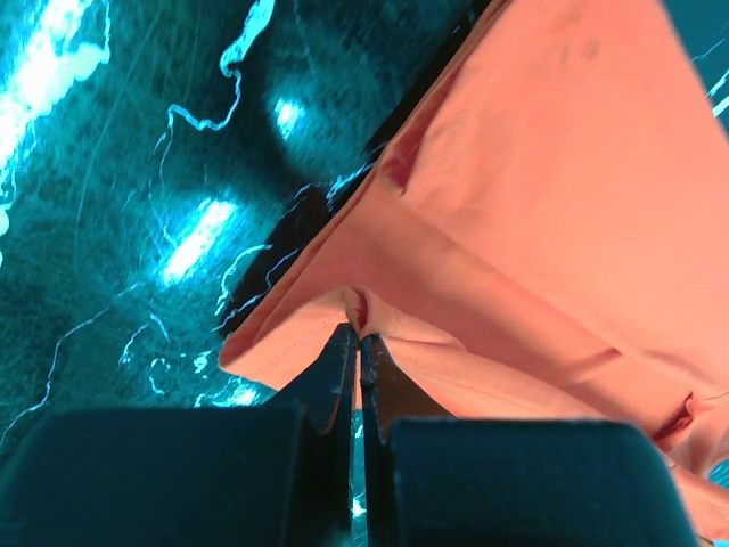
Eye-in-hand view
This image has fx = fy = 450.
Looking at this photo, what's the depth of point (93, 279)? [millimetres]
166 mm.
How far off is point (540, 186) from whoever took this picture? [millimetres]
204 mm.
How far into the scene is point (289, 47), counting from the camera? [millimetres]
142 mm.
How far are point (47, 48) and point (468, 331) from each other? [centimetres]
21.3 cm.
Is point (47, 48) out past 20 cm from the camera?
Nope.
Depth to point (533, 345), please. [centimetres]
27.4 cm.
